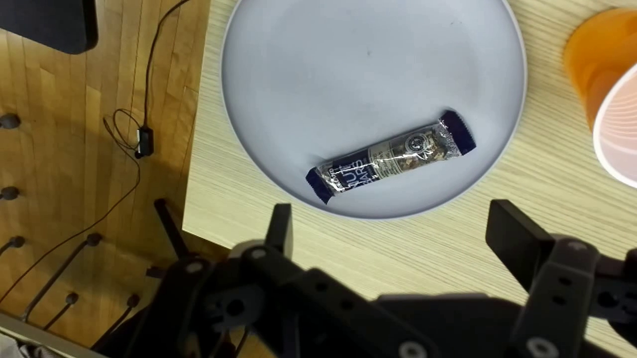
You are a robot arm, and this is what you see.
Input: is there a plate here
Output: yes
